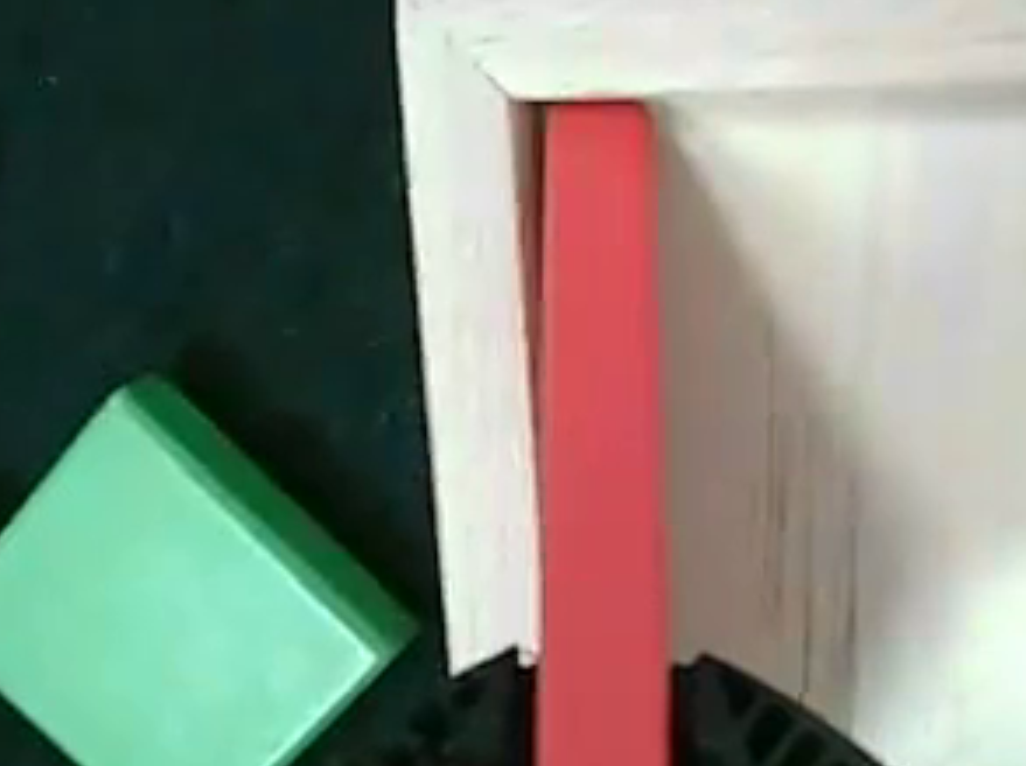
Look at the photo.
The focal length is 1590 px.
[request] To drag the green square at pixel 166,613 toward the centre of the photo, which way should it be pulled, right or left?
[reply] right
[request] To bring the green square at pixel 166,613 to the middle of the view, should the image content be dragged right or left?
[reply] right
